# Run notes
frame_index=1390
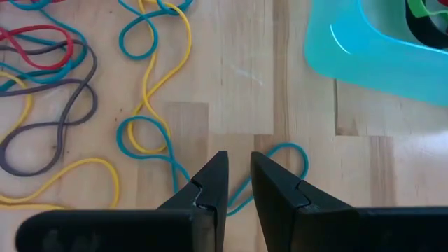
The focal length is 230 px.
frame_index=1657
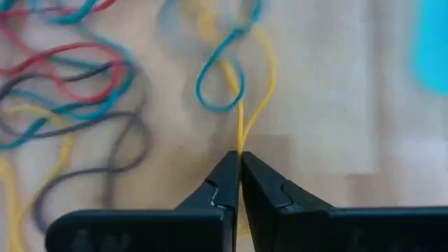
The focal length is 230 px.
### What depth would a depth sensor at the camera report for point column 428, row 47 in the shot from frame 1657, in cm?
Roughly 12.2 cm.

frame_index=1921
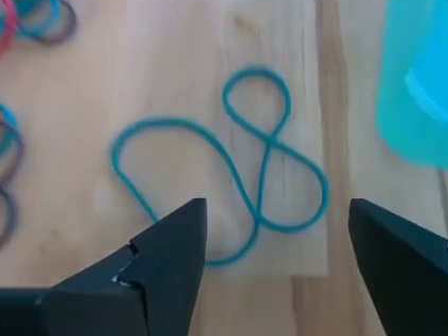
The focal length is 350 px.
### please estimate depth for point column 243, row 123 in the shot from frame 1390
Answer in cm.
Roughly 14.9 cm.

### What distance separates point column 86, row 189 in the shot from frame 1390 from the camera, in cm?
About 13.6 cm.

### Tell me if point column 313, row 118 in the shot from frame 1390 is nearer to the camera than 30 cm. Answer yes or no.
yes

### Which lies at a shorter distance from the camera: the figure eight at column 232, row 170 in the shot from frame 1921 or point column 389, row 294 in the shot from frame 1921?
That's point column 389, row 294 in the shot from frame 1921.

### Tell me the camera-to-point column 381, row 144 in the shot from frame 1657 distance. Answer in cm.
About 11.6 cm.

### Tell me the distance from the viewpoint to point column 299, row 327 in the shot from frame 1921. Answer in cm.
About 11.4 cm.

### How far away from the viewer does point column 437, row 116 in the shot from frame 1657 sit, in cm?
Close to 11.9 cm.

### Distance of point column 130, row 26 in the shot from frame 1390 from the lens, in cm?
Somewhere near 14.7 cm.

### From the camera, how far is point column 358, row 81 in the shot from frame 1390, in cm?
The camera is 15.3 cm from point column 358, row 81 in the shot from frame 1390.

